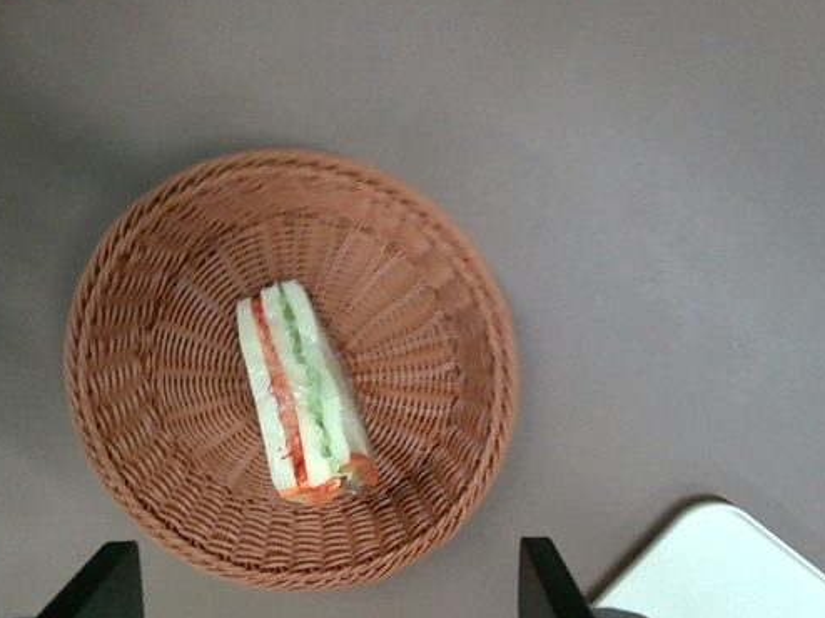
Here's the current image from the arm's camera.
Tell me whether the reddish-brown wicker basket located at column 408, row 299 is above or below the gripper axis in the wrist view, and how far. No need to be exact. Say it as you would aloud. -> Up by three centimetres
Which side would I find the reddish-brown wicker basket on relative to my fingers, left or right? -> Right
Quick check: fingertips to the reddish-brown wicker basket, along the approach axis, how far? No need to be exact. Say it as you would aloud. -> Twenty-eight centimetres
